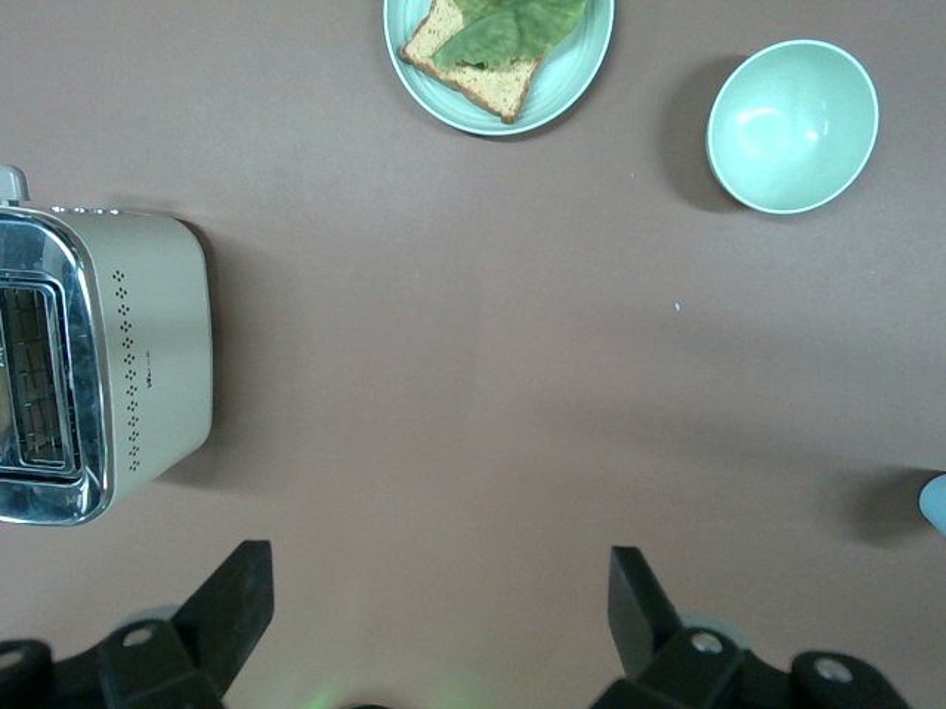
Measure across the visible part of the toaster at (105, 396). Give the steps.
Physical span ≈ 25.1 cm
Edges: (105, 209), (105, 508)
Apparent span = 508 - 209 = 299 px
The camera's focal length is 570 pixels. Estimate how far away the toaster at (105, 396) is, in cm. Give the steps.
Distance from the camera = focal length × physical span / apparent span = 570 × 25.1 / 299 = 47.8 cm
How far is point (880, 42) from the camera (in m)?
0.496
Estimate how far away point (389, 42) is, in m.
0.505
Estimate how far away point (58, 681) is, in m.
0.101
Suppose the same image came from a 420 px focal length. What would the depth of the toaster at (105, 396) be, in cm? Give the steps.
Distance from the camera = focal length × physical span / apparent span = 420 × 25.1 / 299 = 35.3 cm
